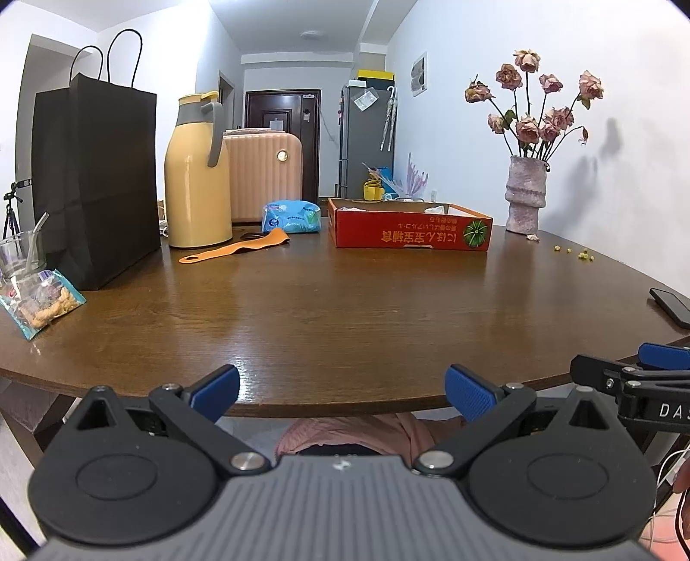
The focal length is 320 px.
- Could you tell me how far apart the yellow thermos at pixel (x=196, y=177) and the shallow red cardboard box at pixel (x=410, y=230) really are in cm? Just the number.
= 41.2
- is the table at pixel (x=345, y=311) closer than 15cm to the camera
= No.
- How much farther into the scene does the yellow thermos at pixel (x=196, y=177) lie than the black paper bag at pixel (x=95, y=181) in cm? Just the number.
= 18.6
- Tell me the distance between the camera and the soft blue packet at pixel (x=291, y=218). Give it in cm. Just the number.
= 68.9
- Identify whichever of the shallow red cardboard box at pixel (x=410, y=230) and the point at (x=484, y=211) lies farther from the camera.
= point at (x=484, y=211)
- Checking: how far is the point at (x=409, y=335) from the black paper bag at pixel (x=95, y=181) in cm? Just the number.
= 46.7
